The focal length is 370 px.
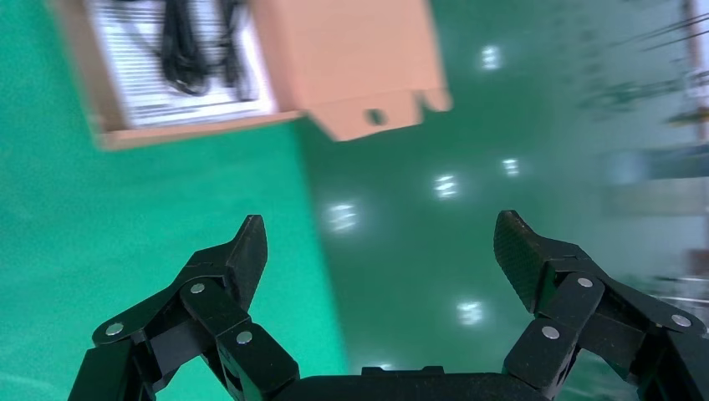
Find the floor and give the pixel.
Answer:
(434, 250)

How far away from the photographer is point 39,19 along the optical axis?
1.028 feet

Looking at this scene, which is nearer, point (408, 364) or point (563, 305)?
point (563, 305)

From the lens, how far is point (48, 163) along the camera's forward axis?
31.3cm

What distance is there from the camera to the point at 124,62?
349 mm

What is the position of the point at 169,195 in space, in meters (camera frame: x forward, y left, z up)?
(0.382, 0.197, 0.010)

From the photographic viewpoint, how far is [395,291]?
61.5cm

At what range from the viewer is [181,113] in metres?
0.381

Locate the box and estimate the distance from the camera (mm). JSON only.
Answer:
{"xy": [109, 126], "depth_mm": 338}

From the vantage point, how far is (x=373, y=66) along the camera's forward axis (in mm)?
504

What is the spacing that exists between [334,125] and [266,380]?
0.422 m

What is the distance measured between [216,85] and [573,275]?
1.321 ft

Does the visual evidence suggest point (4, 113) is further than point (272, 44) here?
No

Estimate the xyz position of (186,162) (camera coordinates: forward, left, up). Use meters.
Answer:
(0.394, 0.185, 0.046)

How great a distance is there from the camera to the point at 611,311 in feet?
0.318

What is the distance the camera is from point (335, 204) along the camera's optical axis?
0.536 meters

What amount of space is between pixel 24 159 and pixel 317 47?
31.3 cm

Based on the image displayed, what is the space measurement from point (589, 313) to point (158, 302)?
0.109 metres

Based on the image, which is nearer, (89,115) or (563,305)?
(563,305)
